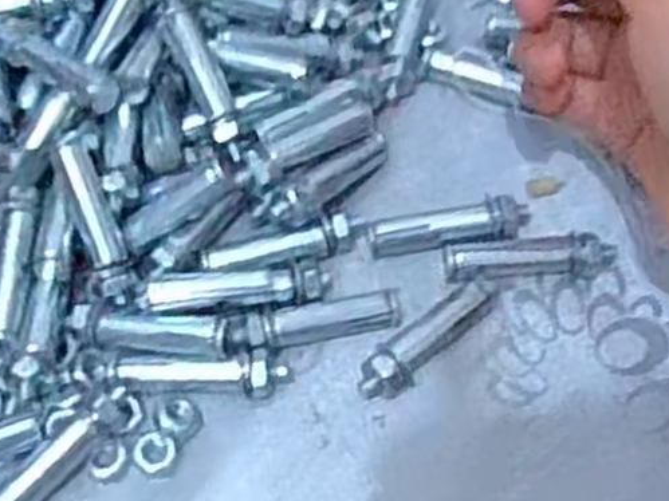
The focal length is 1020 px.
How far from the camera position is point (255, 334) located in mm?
318

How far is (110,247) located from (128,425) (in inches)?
2.24

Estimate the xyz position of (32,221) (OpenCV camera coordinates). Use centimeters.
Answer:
(-9.6, -0.9, 32.1)

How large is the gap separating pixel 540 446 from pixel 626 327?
52 millimetres

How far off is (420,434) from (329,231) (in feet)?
0.237

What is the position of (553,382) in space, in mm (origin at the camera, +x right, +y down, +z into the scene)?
(70, 42, 327)

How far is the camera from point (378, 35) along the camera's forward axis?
382 mm

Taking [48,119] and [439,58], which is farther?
[439,58]

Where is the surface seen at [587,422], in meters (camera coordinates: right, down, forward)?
(0.079, 0.054, 0.321)

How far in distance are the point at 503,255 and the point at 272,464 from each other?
0.346 feet

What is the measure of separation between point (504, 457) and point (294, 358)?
73mm

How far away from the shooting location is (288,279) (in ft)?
1.071

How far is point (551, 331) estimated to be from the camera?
1.100 feet

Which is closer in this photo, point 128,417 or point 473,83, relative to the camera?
point 128,417

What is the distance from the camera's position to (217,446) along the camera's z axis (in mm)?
311

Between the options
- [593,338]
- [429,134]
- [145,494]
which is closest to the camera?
[145,494]

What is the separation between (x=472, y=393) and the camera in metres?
0.324

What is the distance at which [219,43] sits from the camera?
359 millimetres

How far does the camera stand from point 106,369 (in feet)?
1.034

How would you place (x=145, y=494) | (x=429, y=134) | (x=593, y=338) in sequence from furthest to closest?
(x=429, y=134)
(x=593, y=338)
(x=145, y=494)

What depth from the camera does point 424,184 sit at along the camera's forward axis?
364mm

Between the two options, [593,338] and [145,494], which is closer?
[145,494]
